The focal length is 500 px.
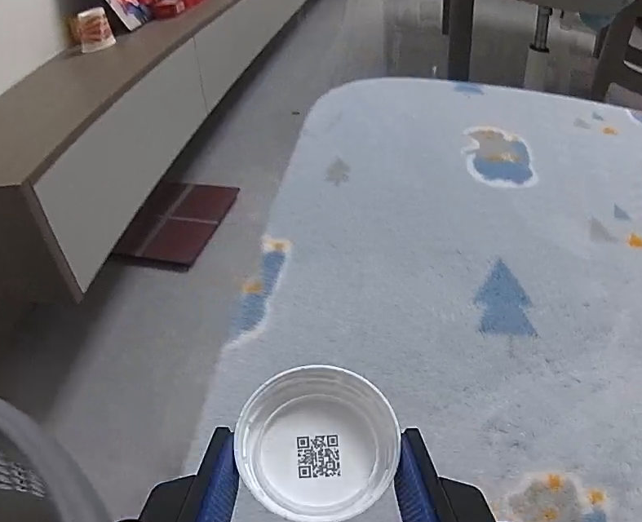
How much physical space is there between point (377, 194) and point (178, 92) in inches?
26.66

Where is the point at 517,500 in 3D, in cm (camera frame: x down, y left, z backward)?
(9.5, -8.0, -17.4)

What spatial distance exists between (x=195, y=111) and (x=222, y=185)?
21.6 cm

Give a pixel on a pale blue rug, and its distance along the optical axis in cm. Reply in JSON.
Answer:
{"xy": [561, 258], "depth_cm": 27.8}

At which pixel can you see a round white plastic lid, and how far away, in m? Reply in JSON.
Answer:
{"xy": [314, 464], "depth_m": 0.118}

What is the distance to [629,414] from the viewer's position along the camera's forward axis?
19.8cm

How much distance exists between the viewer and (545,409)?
0.673ft

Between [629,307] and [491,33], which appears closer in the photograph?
[629,307]

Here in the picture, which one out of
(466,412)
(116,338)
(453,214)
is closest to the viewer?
(466,412)

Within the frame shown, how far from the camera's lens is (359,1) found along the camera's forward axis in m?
2.596

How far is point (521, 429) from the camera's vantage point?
0.198m

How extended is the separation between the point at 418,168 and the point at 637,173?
0.628ft

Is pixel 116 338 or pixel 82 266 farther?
pixel 116 338

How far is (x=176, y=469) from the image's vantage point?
638 millimetres

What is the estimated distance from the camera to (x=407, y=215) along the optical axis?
31.1cm

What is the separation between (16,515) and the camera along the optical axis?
0.828ft

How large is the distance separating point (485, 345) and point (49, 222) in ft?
1.729

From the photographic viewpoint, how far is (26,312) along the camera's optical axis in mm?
870

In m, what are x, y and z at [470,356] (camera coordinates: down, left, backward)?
(0.045, -0.072, -0.230)

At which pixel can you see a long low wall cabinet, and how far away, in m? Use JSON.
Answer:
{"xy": [89, 152], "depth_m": 0.620}
